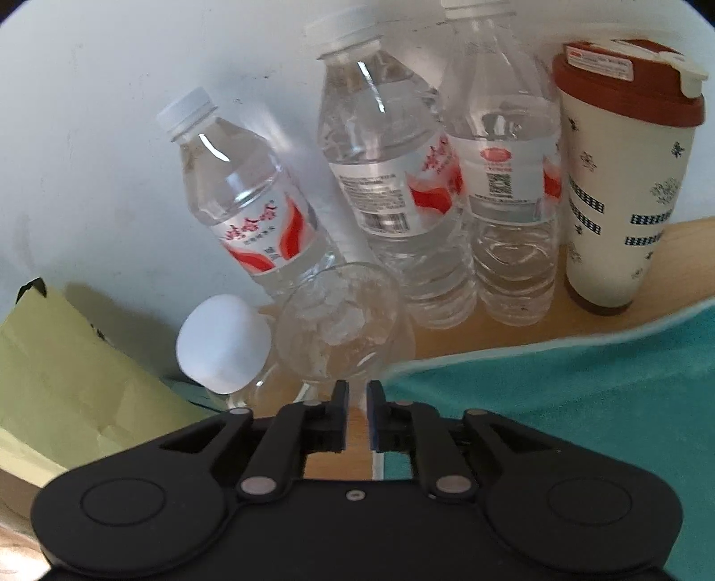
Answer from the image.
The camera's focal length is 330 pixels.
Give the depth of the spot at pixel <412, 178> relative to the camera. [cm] 15.0
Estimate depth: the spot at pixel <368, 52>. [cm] 12.5
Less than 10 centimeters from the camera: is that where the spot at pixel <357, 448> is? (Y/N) N
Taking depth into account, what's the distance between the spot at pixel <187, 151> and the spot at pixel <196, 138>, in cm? 1.0
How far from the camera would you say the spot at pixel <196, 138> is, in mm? 151
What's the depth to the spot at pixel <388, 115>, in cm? 13.2
